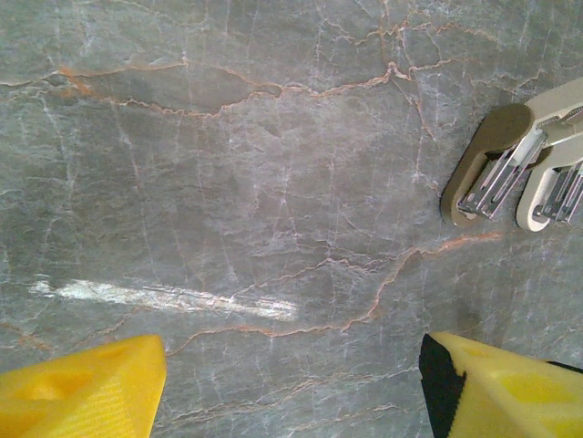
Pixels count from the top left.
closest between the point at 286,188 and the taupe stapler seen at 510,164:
point at 286,188
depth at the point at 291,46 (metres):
0.136
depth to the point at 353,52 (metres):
0.148
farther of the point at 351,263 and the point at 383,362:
point at 383,362
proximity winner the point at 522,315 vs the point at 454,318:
point at 454,318
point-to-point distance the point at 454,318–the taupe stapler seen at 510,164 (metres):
0.103
